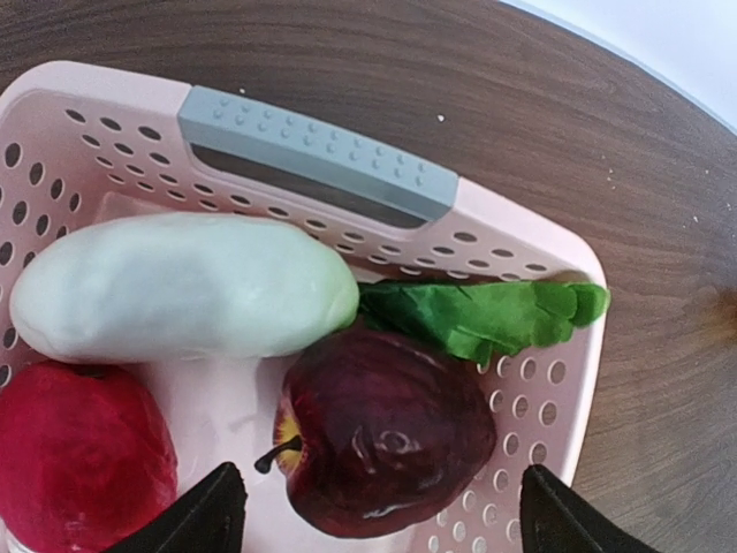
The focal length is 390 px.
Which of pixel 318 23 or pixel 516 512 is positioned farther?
pixel 318 23

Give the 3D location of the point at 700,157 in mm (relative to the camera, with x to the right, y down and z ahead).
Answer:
(351, -142, 304)

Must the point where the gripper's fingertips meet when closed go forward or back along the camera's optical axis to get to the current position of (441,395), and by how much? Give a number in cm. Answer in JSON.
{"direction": "forward", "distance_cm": 2.2}

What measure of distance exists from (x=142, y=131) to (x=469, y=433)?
138 millimetres

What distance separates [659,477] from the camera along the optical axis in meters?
0.23

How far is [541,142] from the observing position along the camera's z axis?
0.23 m

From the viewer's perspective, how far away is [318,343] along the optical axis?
122mm

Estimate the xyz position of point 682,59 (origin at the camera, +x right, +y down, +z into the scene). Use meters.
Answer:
(0.342, -0.257, 0.290)

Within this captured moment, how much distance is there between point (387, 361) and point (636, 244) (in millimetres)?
235

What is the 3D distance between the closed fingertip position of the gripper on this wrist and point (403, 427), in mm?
18

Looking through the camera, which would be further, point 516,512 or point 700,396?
point 700,396

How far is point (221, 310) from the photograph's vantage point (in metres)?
0.11

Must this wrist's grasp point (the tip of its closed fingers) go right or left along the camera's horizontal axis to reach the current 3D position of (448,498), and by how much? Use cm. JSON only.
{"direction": "right", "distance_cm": 2.2}

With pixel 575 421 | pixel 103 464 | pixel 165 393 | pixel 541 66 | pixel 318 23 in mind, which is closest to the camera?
pixel 103 464

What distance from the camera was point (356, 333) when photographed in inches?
4.86

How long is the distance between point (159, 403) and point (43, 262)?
0.261 ft

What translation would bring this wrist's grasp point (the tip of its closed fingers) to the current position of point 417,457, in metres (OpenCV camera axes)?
(0.010, -0.005, 0.010)

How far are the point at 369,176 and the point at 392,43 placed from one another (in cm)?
15.9

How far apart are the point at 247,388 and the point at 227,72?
0.16m

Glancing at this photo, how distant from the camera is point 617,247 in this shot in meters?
0.24

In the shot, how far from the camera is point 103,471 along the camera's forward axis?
0.274 feet

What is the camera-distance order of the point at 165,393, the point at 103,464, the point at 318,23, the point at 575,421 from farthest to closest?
the point at 318,23
the point at 165,393
the point at 575,421
the point at 103,464

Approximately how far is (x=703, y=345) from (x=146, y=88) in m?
0.41

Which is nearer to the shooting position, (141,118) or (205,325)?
(141,118)

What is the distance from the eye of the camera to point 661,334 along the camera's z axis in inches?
9.58

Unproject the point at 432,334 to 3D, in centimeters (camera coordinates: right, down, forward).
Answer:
(2.1, 1.8, 14.8)

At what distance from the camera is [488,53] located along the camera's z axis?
0.23 m
